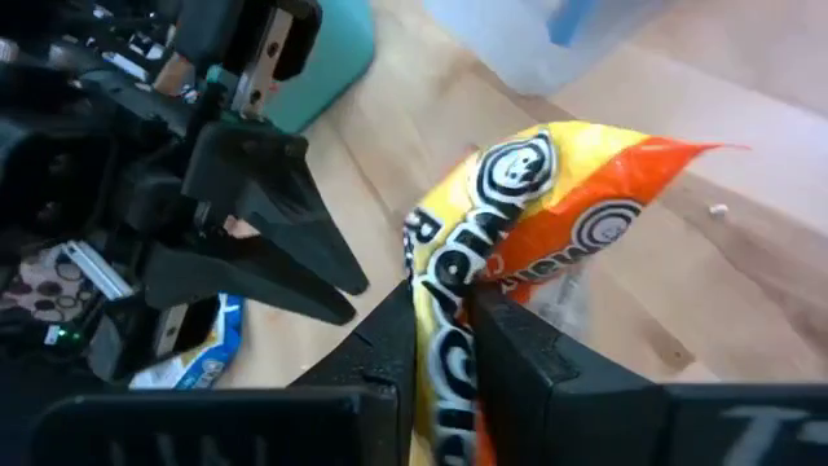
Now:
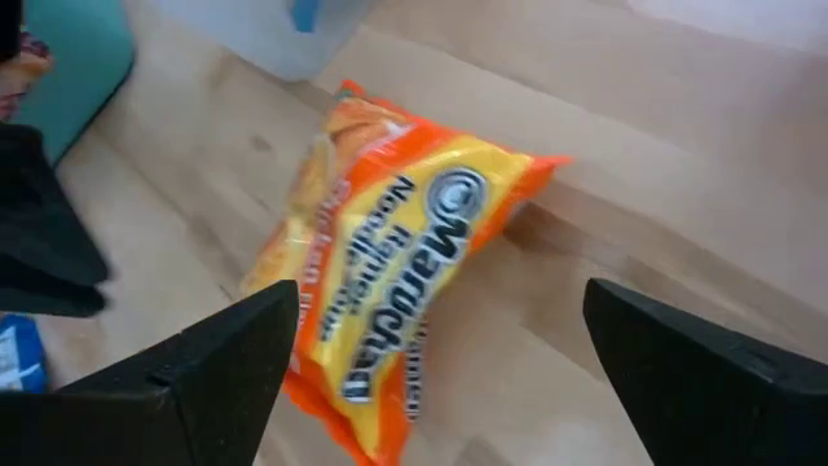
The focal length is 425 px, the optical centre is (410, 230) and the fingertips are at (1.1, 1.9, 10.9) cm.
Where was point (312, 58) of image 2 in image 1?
[557, 74]
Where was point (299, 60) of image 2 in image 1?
[542, 74]
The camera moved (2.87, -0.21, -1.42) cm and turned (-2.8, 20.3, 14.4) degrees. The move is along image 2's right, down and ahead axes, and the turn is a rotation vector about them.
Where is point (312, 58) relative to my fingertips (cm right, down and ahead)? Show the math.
Same point in image 1: (557, 74)
Lens distortion: small
With the camera's turn undone = (557, 74) rotated by (2.8, -20.3, -14.4) degrees = (359, 44)
Parallax in x = 359 - 312 = 47 px
Pixels from centre = 359 - 410 = -51 px
Depth = (focal length * move right - pixels from centre * move ahead) / parallax = (425 * 2.87 - (-51) * (-1.42)) / 47 = (1219.75 - 72.42) / 47 = 1147.33 / 47 = 24.4 cm
Right of the camera = (x - centre x) * depth / focal length = (312 - 410) * 24.4 / 425 = -5.6 cm
Down from the camera = (y - centre y) * depth / focal length = (58 - 230) * 24.4 / 425 = -9.9 cm
Offset = (right, down, depth) - fingertips = (-5.6, -9.9, 24.4) - (1.1, 1.9, 10.9) = (-6.7, -11.8, 13.5) cm
Between the fingers? no
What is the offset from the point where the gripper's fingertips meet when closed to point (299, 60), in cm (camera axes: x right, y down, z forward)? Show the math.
Same point in image 1: (542, 74)
Lens distortion: small
With the camera's turn undone = (542, 74) rotated by (2.8, -20.3, -14.4) degrees = (345, 46)
Parallax in x = 345 - 299 = 46 px
Pixels from centre = 345 - 410 = -65 px
Depth = (focal length * move right - pixels from centre * move ahead) / parallax = (425 * 2.87 - (-65) * (-1.42)) / 46 = (1219.75 - 92.3) / 46 = 1127.45 / 46 = 24.5 cm
Right of the camera = (x - centre x) * depth / focal length = (299 - 410) * 24.5 / 425 = -6.4 cm
Down from the camera = (y - centre y) * depth / focal length = (60 - 230) * 24.5 / 425 = -9.8 cm
Offset = (right, down, depth) - fingertips = (-6.4, -9.8, 24.5) - (1.1, 1.9, 10.9) = (-7.5, -11.7, 13.6) cm
Between the fingers? no
